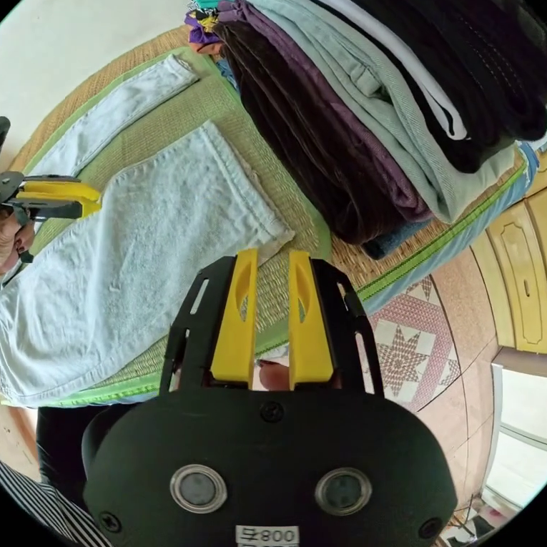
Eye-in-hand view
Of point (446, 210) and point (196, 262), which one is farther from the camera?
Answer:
Point (196, 262)
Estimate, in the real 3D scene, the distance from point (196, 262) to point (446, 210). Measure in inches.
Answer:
7.1 inches
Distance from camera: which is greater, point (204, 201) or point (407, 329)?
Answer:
Point (407, 329)
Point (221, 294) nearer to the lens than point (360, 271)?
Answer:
Yes
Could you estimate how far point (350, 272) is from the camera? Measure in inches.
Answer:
6.1 inches
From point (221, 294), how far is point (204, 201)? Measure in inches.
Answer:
4.7 inches
